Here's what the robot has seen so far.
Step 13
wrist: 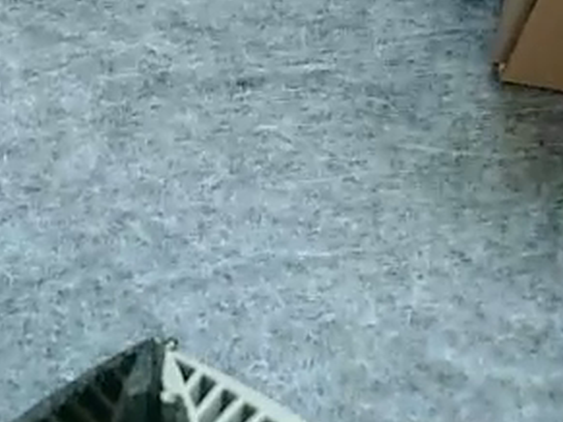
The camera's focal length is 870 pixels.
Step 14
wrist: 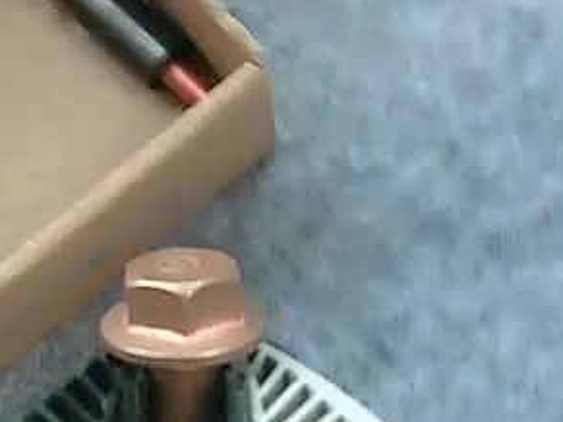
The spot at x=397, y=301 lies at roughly 239 millimeters from the camera.
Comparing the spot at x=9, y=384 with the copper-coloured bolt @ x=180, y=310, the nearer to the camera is the copper-coloured bolt @ x=180, y=310.
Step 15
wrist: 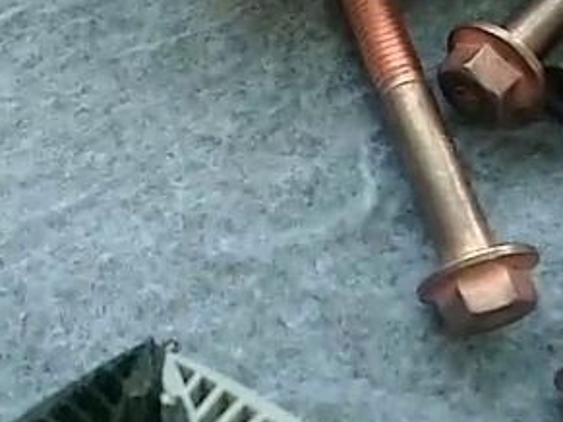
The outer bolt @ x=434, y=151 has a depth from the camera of 153 millimeters.
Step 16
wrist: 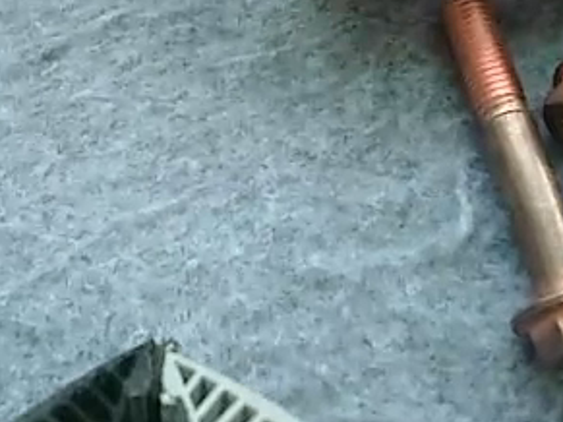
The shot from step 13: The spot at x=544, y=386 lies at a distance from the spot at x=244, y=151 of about 73 millimeters.
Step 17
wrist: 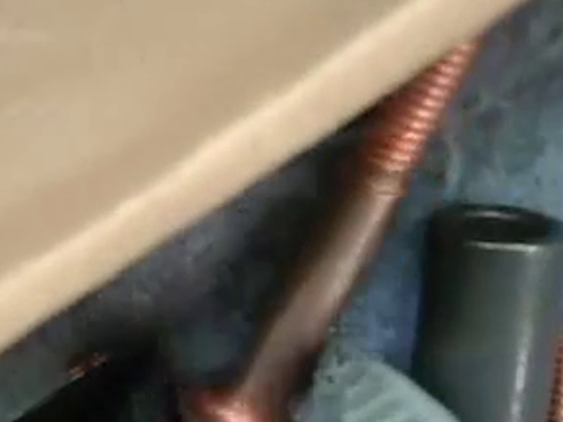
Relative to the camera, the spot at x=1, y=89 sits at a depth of 112 millimeters.
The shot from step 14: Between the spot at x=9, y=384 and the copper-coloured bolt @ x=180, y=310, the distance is 143 millimeters.
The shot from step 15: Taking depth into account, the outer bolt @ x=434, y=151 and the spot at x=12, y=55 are 88 millimeters apart.
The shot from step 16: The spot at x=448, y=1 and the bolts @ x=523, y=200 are 45 millimeters apart.
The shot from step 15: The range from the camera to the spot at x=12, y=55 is 177 millimeters.
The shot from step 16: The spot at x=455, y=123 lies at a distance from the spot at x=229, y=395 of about 77 millimeters.
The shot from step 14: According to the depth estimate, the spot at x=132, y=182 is 198 millimeters from the camera.
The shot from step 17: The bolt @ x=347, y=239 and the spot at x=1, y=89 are 49 millimeters apart.
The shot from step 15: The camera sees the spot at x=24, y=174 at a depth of 169 millimeters.
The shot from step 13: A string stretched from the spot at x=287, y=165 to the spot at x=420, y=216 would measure 29 millimeters.
